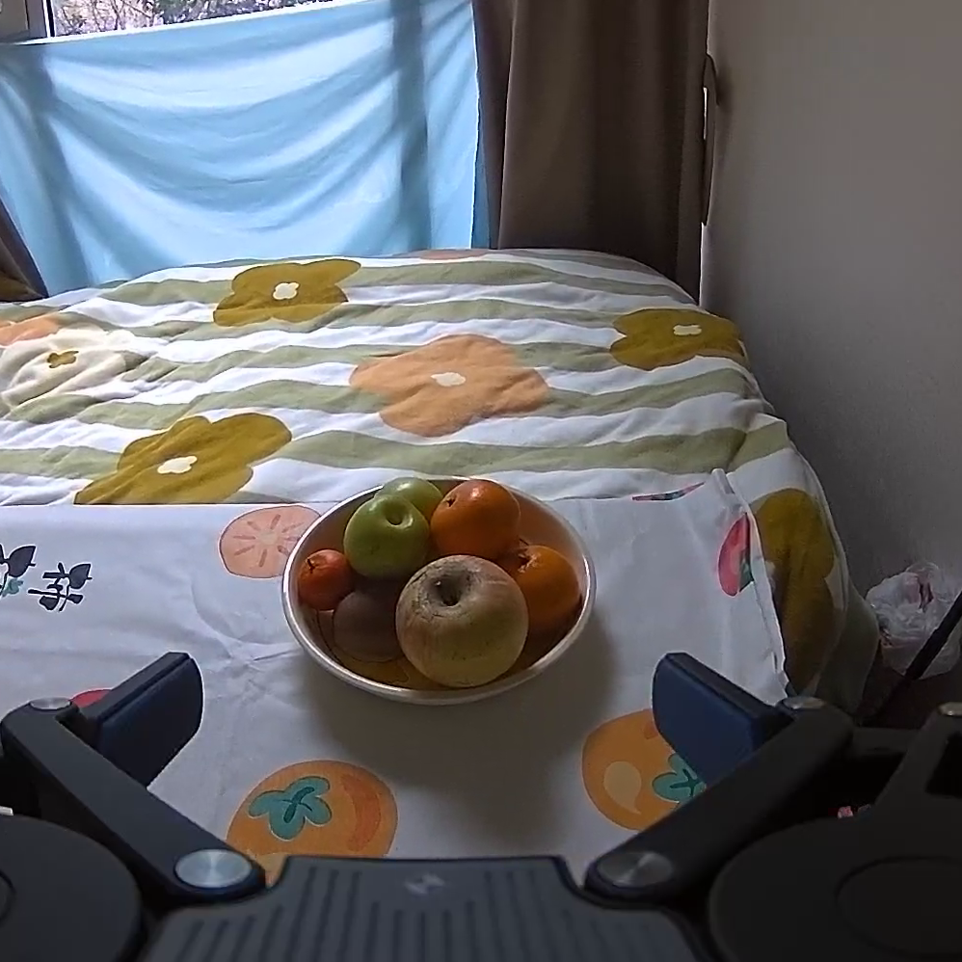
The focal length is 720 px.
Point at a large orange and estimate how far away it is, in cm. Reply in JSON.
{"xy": [478, 513], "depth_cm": 43.6}
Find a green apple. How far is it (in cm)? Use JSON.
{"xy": [387, 530], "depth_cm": 43.6}
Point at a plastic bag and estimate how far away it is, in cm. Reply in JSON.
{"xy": [906, 604], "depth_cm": 77.1}
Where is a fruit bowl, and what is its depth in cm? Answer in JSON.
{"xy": [398, 682], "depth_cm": 41.7}
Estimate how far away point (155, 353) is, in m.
1.219
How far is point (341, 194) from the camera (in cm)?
165.6
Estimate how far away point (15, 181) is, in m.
1.546
